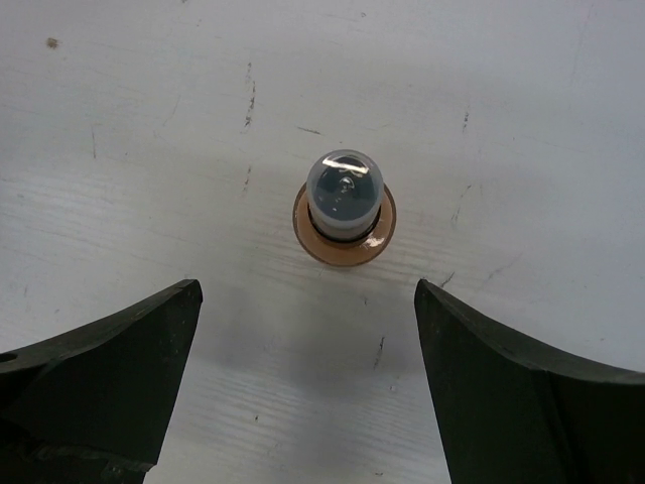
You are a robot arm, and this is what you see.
The nearer to the camera, of the surface at column 482, row 161 and the standing bottle at column 345, row 212, is the standing bottle at column 345, row 212.
Looking through the camera, the surface at column 376, row 358 is about 18 cm away.
Taking depth into account, the surface at column 482, row 161 and the standing bottle at column 345, row 212 are 12 cm apart.
